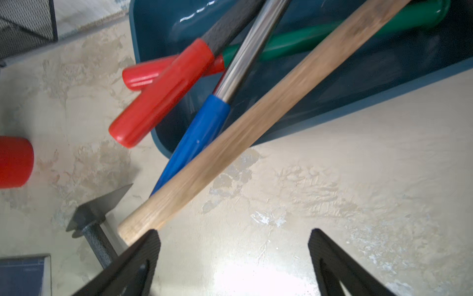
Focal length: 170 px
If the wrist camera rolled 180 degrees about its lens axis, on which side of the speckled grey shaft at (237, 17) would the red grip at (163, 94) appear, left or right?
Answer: right
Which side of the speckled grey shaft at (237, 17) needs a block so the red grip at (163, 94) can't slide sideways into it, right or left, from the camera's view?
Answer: left
